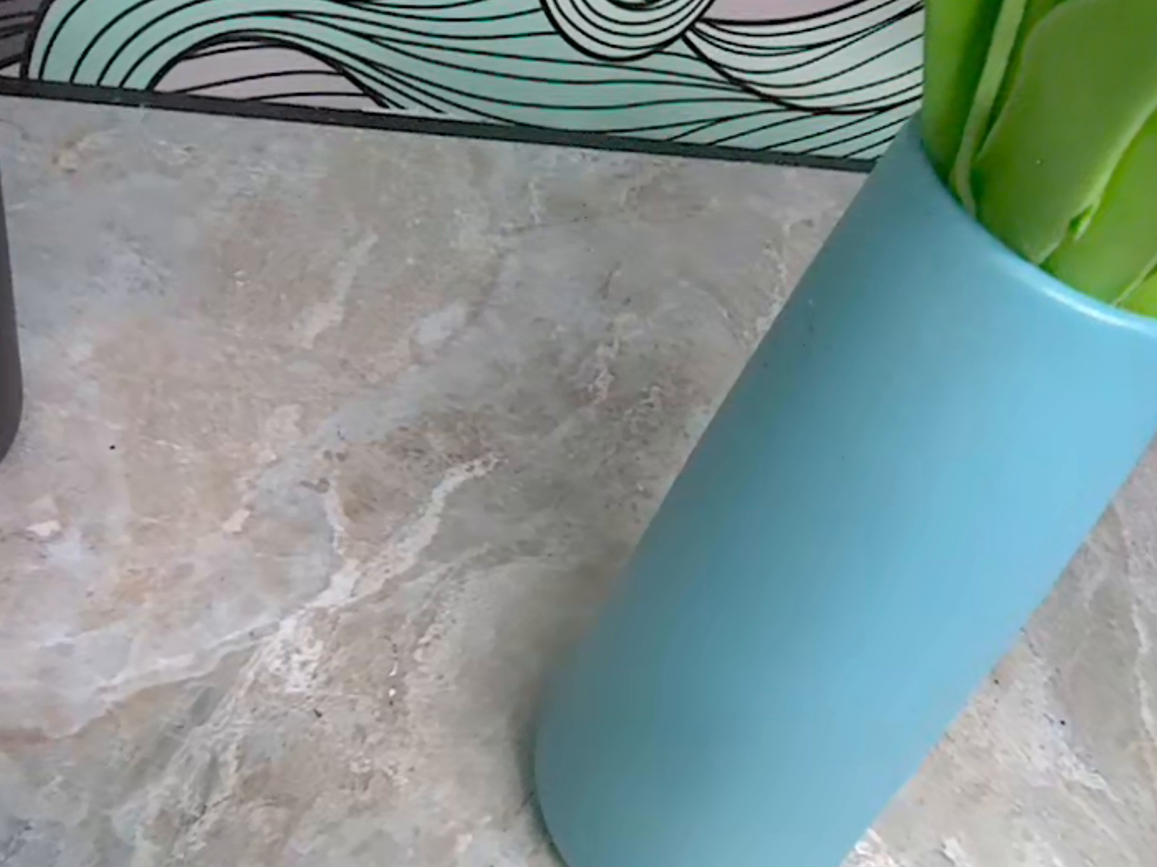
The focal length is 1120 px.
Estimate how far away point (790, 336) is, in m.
0.24
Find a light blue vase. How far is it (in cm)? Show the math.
Location: (840, 568)
Edge pixels: (688, 462), (996, 661)
Size in the image = √((996 - 688)² + (661 - 462)²) = 367 px
Actual size ≈ 8.3 cm
Distance from the camera = focal length · actual size / size in the image = 1120 · 8.3 / 367 = 25.3 cm
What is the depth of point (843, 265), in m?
0.22
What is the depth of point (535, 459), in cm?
43.8
